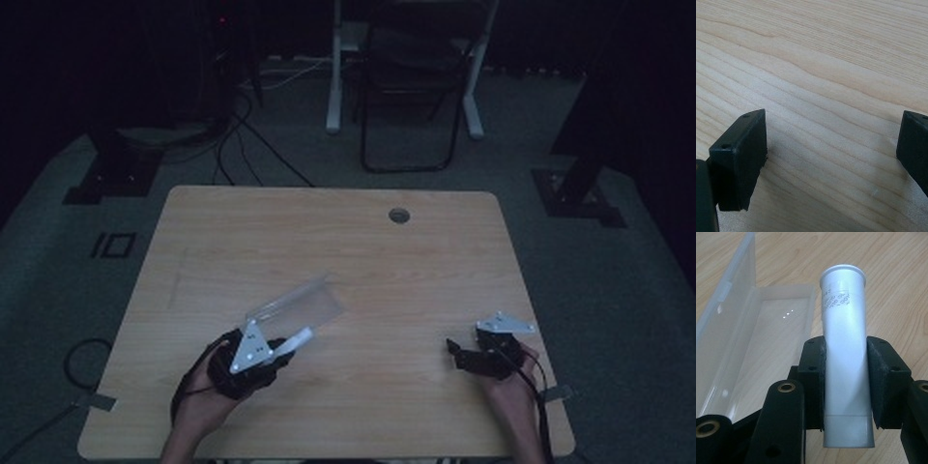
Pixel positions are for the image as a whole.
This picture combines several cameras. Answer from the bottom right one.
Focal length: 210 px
Q: What's the z-distance of the case at column 765, row 329 from the camera? In cm, please. Format: JSON
A: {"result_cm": 23.8}
Q: What's the z-distance of the white tube at column 843, row 352 from the camera? In cm, please. Format: JSON
A: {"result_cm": 8.8}
Q: How wide is the white tube at column 843, row 352 where the fingers would close on it? In cm, please. Format: JSON
A: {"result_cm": 1.8}
